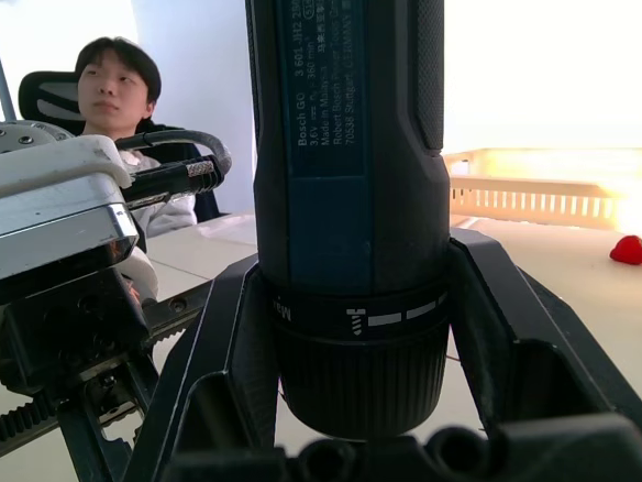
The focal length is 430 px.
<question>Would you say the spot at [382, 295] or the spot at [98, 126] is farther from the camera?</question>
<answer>spot at [98, 126]</answer>
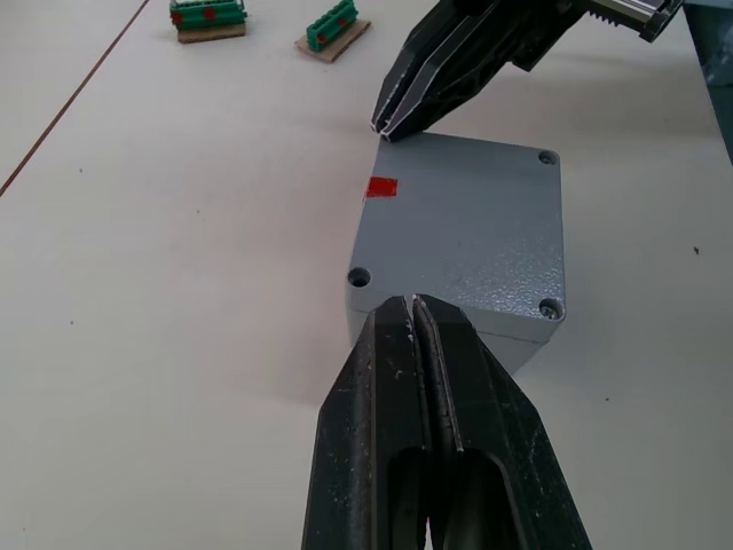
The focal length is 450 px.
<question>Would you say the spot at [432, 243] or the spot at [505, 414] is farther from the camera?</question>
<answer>spot at [432, 243]</answer>
